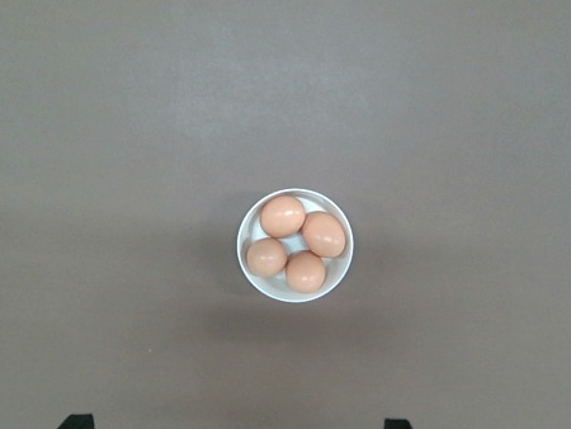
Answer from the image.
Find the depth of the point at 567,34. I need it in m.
0.527 meters.
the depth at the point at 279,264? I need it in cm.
50.5 centimeters.
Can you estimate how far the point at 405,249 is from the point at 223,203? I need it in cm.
20.9 centimeters.
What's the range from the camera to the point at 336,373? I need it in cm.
57.4 centimeters.
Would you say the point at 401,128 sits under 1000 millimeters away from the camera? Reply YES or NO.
YES.
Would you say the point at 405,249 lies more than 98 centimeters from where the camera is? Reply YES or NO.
NO.
